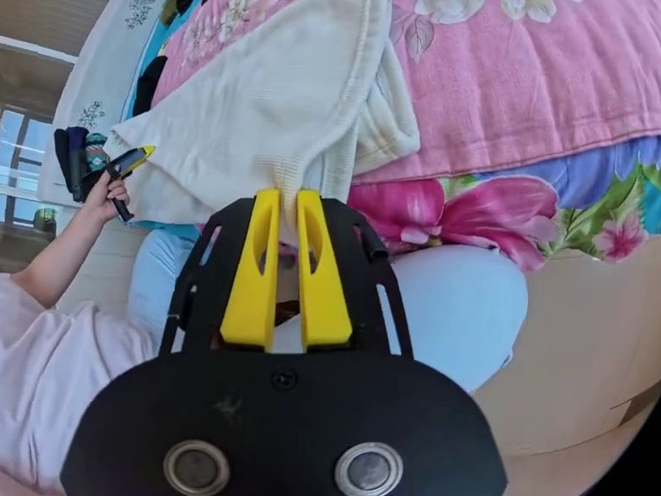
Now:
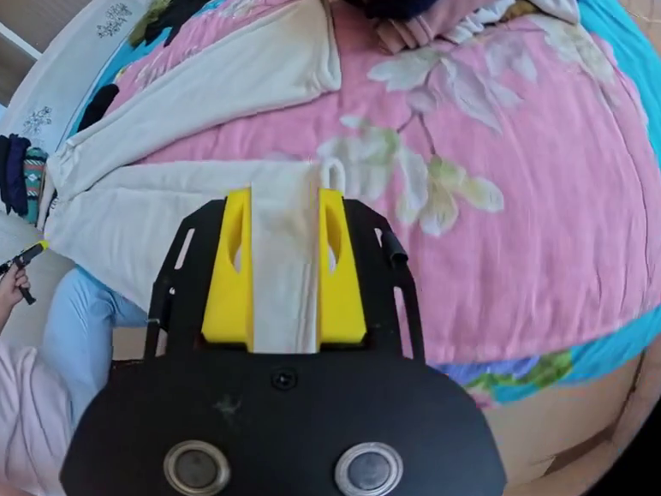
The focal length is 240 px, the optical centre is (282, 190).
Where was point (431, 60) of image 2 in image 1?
out of view
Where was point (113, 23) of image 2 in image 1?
[139, 13]
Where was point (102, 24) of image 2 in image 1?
[129, 17]
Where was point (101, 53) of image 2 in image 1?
[136, 41]
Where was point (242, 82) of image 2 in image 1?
out of view
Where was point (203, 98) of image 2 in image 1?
[268, 6]
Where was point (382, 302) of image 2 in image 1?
on the gripper
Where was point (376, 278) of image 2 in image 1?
on the gripper
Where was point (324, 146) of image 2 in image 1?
out of view
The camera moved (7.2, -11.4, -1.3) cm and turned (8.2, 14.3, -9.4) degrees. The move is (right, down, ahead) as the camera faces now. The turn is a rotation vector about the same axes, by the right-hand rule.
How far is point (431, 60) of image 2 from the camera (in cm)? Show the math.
In image 1: out of view, so can't triangulate
Estimated depth ≈ 21.8 cm
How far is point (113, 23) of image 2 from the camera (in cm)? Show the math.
In image 1: (139, 13)
Lens distortion: too large to triangulate
Estimated depth ≈ 133.5 cm
